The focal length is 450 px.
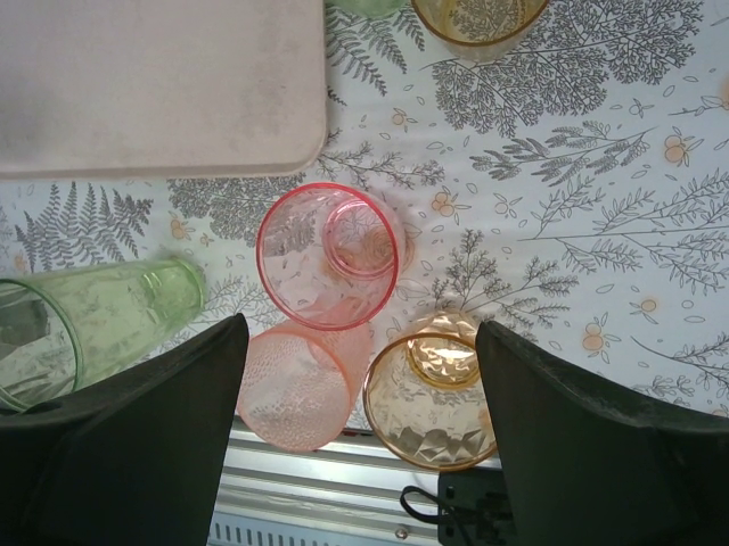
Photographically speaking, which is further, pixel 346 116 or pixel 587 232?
pixel 346 116

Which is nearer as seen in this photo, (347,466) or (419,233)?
(419,233)

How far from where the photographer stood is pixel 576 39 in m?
0.27

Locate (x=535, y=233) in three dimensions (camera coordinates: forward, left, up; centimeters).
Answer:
(30.3, -11.5, 2.5)

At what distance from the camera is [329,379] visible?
255 mm

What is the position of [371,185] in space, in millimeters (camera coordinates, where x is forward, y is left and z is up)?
(325, -4, 62)

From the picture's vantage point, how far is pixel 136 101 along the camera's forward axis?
1.163 ft

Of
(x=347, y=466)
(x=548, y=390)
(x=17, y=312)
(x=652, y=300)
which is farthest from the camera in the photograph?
(x=347, y=466)

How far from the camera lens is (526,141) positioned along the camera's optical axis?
0.962 feet

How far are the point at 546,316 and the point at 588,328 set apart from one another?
0.094ft

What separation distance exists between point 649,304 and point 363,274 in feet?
0.64

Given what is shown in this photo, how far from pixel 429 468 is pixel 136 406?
212mm

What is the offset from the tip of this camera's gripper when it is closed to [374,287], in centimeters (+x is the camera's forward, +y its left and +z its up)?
(16.6, -0.7, 0.8)

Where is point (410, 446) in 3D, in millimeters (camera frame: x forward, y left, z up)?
(270, -26, -106)

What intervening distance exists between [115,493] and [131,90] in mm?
365

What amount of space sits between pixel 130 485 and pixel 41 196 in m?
0.43

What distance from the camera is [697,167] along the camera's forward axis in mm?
273

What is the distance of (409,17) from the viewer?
29.5cm

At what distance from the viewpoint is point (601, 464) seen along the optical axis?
0.07m

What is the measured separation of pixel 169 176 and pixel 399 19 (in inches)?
8.42

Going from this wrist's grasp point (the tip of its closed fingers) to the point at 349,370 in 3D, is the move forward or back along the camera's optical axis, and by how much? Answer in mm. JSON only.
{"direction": "forward", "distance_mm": 110}

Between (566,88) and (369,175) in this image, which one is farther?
(369,175)

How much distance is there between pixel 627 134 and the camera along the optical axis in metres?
0.28

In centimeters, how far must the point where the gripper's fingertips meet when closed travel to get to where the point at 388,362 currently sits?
13.1

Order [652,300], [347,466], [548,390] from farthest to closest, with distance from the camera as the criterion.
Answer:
[347,466] > [652,300] > [548,390]

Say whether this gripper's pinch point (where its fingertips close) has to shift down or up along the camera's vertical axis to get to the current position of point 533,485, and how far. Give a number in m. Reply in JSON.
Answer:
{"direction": "down", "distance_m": 0.028}

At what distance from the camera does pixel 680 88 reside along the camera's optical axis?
26.6 centimetres
